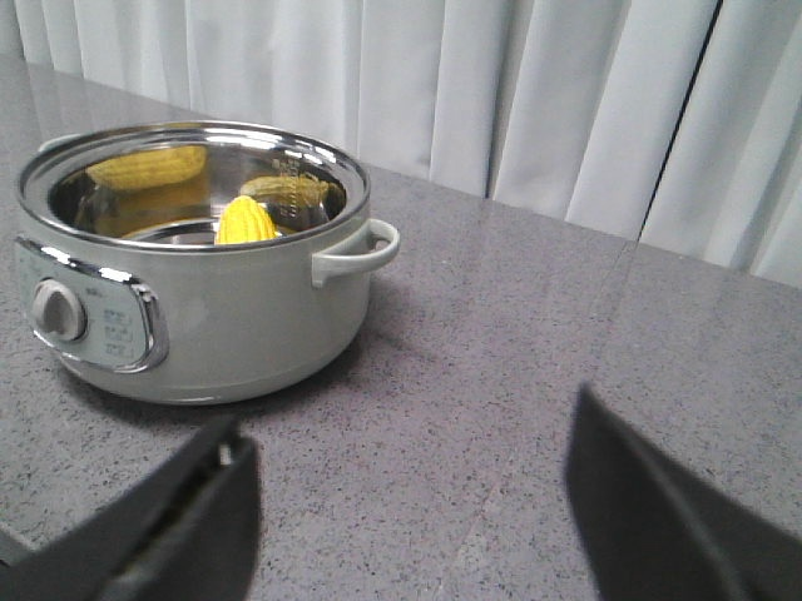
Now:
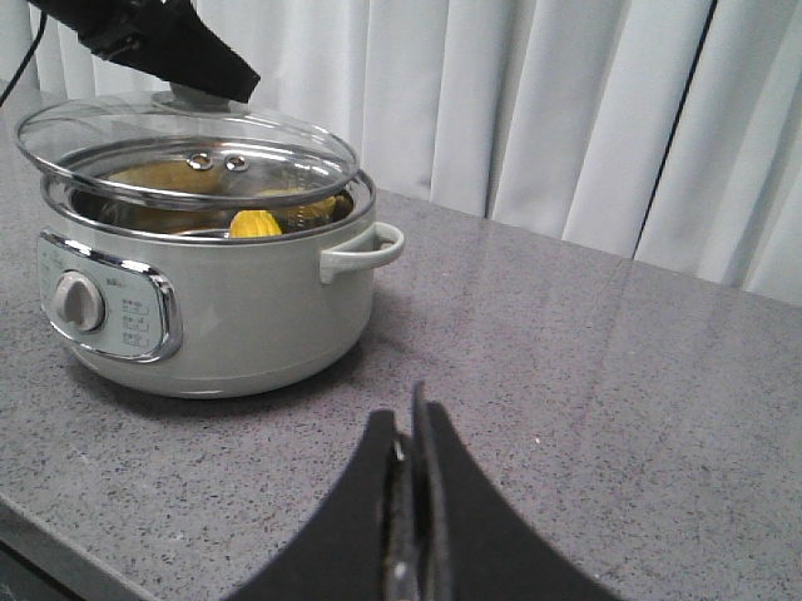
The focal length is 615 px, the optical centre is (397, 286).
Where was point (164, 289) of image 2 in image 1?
[147, 299]
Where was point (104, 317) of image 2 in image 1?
[86, 327]
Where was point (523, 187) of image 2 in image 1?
[525, 166]
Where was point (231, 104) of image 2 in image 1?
moved
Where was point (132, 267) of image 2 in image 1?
[112, 277]
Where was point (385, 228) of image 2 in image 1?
[380, 225]
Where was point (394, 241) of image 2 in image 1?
[389, 239]
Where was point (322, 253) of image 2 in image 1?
[314, 256]
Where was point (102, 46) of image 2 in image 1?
moved
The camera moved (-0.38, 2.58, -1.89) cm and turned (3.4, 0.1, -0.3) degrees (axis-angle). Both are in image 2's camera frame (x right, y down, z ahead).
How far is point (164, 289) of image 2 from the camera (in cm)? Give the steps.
In image 1: (147, 299)
Lens distortion: small
Corrected for the turn = (147, 299) rotated by (-3.4, -0.1, 0.3) degrees = (145, 334)
Shift in y = 334 - 289 = 45 px
Pixels from centre = 334 - 286 = 48 px
Depth = (focal length × move down - pixels from centre × move ahead) / shift = (615 × 2.58 - 48 × (-1.89)) / 45 = (1586.7 - (-90.72)) / 45 = 1677.42 / 45 = 37.3 cm
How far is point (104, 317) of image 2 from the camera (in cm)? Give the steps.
In image 1: (86, 327)
Lens distortion: small
Corrected for the turn = (86, 327) rotated by (-3.4, -0.1, 0.3) degrees = (83, 362)
Shift in y = 362 - 317 = 45 px
Pixels from centre = 362 - 286 = 76 px
Depth = (focal length × move down - pixels from centre × move ahead) / shift = (615 × 2.58 - 76 × (-1.89)) / 45 = (1586.7 - (-143.64)) / 45 = 1730.34 / 45 = 38.5 cm
